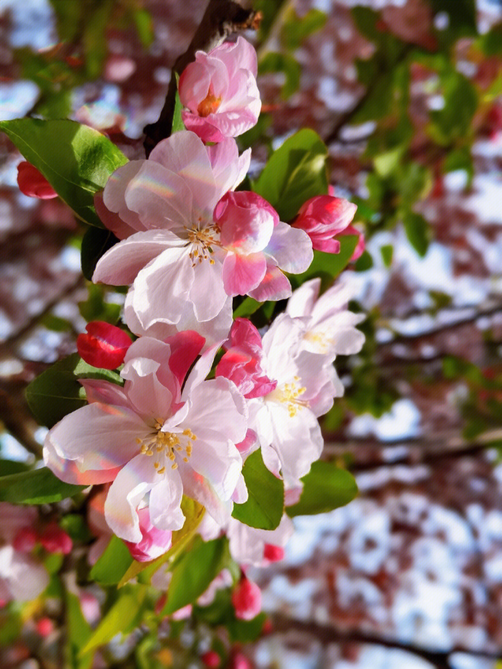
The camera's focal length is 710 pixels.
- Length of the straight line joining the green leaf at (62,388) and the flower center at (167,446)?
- Best guess: 2.7 cm.
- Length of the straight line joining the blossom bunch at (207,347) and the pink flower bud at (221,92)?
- Best guess: 5.9 cm.
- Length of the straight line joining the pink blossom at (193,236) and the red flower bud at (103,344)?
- Best guess: 3.1 cm.
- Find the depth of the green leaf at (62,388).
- The camera is 15.8 cm from the green leaf at (62,388).
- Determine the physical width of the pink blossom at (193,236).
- I'd estimate 4.5 cm.
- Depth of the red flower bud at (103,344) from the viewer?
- Approximately 15.2 cm.
